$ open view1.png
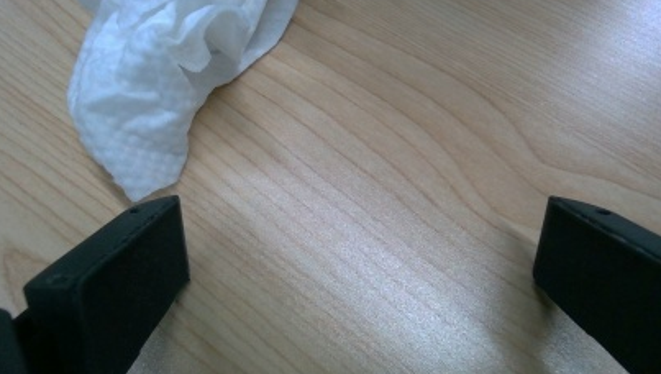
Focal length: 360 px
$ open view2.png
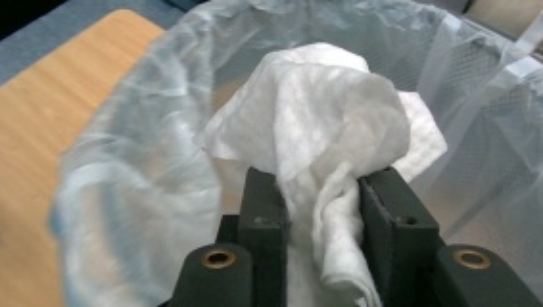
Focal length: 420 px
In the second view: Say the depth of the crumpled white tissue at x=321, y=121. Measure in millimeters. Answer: 93
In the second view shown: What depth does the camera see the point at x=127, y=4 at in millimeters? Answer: 1540
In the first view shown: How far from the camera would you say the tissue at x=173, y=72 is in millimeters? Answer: 97
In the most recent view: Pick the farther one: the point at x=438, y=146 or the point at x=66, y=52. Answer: point at x=66, y=52
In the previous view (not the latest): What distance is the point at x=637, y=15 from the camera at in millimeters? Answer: 142
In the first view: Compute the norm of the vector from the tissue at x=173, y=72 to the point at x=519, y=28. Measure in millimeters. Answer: 128
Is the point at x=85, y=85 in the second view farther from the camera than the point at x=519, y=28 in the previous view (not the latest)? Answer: Yes.
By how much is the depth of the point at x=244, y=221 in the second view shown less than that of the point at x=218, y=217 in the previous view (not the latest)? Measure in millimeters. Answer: 30
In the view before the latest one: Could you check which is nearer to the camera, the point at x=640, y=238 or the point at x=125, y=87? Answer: point at x=640, y=238
